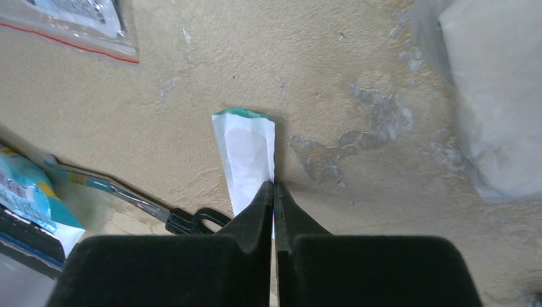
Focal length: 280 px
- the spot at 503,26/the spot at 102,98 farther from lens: the spot at 102,98
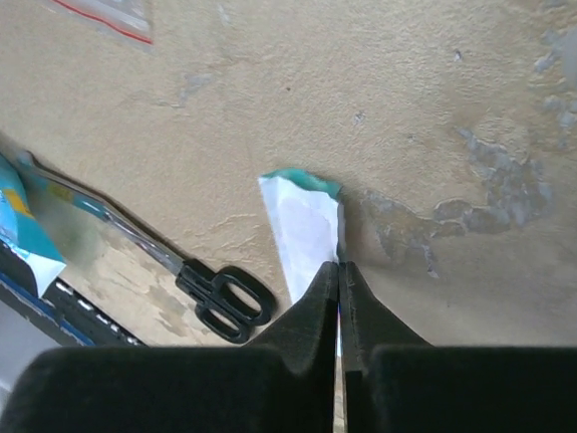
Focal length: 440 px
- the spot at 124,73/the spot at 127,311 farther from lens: the spot at 127,311
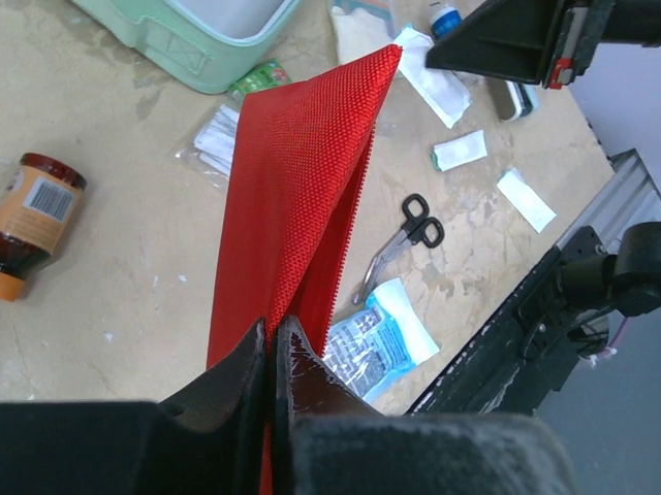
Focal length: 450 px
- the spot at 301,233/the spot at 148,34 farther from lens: the spot at 148,34
